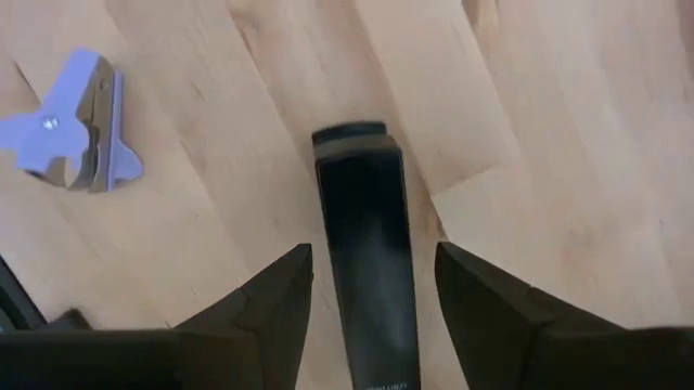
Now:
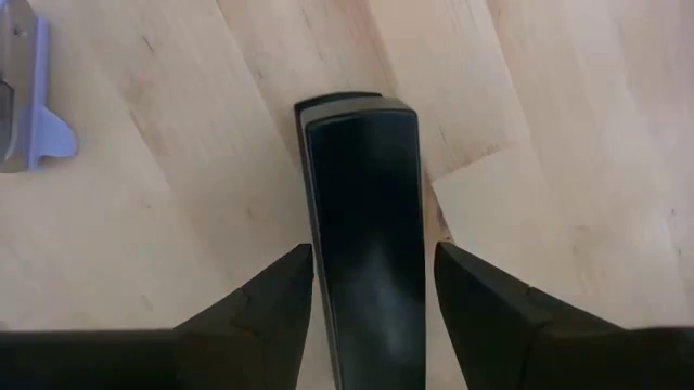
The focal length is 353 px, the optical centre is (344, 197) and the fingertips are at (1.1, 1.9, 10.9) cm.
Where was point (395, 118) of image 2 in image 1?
[385, 156]
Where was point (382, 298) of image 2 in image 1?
[379, 294]
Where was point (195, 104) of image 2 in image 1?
[232, 134]
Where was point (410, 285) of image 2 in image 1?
[402, 284]
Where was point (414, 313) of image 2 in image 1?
[407, 307]
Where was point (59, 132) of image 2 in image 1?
[128, 160]
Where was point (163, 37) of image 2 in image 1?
[207, 82]
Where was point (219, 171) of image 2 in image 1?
[252, 188]
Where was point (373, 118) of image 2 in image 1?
[368, 156]
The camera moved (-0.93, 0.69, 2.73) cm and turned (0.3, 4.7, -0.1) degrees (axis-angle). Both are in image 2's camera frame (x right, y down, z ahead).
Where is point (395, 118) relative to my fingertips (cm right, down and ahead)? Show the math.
Match in image 1: (385, 156)
Lens distortion: small
Without the rotation = (385, 156) rotated by (-0.3, -4.7, 0.1) degrees = (356, 158)
Disparity in y = 158 − 118 = 40 px
Pixels from centre = 158 − 197 = -39 px
Depth = (focal length × move down − pixels from centre × move ahead) ÷ disparity = (353 × 0.69 − (-39) × 2.73) ÷ 40 = (243.57 − (-106.47)) ÷ 40 = 350.04 ÷ 40 = 8.8 cm
Right of the camera = (x − centre x) × depth ÷ focal length = (395 − 344) × 8.8 ÷ 353 = 1.3 cm
Down from the camera = (y − centre y) × depth ÷ focal length = (118 − 197) × 8.8 ÷ 353 = -2.0 cm
From the fingertips = (right, down, depth) − fingertips = (1.3, -2.0, 8.8) − (1.1, 1.9, 10.9) = (0.2, -3.9, -2.1) cm
Would closing now pinch that exact spot? no
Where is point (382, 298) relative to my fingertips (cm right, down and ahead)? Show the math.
Match in image 1: (379, 294)
Lens distortion: small
Without the rotation = (379, 294) rotated by (-0.3, -4.7, 0.1) degrees = (350, 296)
Disparity in x = 350 − 382 = -32 px
Pixels from centre = 350 − 344 = 6 px
Depth = (focal length × move right − pixels from centre × move ahead) ÷ disparity = (353 × (-0.93) − 6 × 2.73) ÷ (-32) = (-328.29 − 16.38) ÷ (-32) = -344.67 ÷ (-32) = 10.8 cm
Right of the camera = (x − centre x) × depth ÷ focal length = (382 − 344) × 10.8 ÷ 353 = 1.2 cm
Down from the camera = (y − centre y) × depth ÷ focal length = (298 − 197) × 10.8 ÷ 353 = 3.1 cm
From the fingertips = (right, down, depth) − fingertips = (1.2, 3.1, 10.8) − (1.1, 1.9, 10.9) = (0.1, 1.2, -0.1) cm
Would closing now pinch that exact spot? maybe
